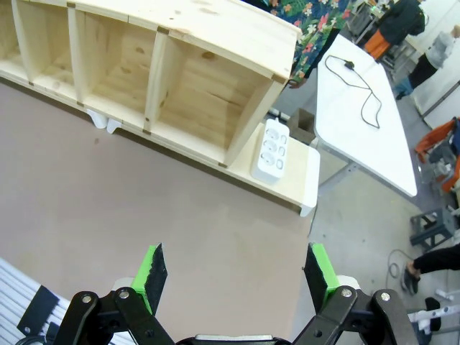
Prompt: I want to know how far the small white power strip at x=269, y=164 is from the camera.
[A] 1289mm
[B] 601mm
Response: [B]

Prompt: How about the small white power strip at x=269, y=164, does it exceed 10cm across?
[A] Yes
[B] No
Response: [B]

